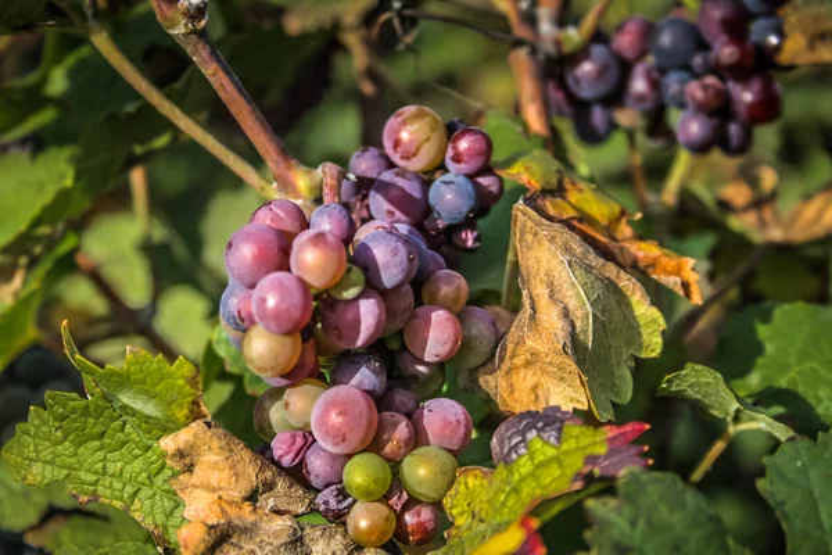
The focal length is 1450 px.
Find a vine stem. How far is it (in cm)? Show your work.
Pixel: (176, 113)
Edge pixels: (88, 35), (273, 197)
Size in pixels = √((273 − 88)² + (197 − 35)²) = 246 px
Real size ≈ 6.9 cm
Distance from the camera = focal length × real size ÷ size in pixels = 1450 × 6.9 ÷ 246 = 40.7 cm
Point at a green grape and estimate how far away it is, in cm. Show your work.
Pixel: (429, 473)
Edge pixels: (404, 486), (454, 458)
Size in pixels = √((454 − 404)² + (486 − 458)²) = 57 px
Real size ≈ 1.3 cm
Distance from the camera = focal length × real size ÷ size in pixels = 1450 × 1.3 ÷ 57 = 33.1 cm
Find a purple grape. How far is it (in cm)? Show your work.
Pixel: (354, 319)
Edge pixels: (322, 328), (386, 311)
Size in pixels = √((386 − 322)² + (328 − 311)²) = 66 px
Real size ≈ 1.5 cm
Distance from the camera = focal length × real size ÷ size in pixels = 1450 × 1.5 ÷ 66 = 33.0 cm
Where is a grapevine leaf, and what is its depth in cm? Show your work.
Pixel: (570, 326)
Edge pixels: (567, 229), (573, 407)
Size in pixels = √((573 − 567)² + (407 − 229)²) = 178 px
Real size ≈ 4.5 cm
Distance from the camera = focal length × real size ÷ size in pixels = 1450 × 4.5 ÷ 178 = 36.7 cm
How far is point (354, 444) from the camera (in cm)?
33.1
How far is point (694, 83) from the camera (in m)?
0.482
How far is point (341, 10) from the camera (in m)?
0.520
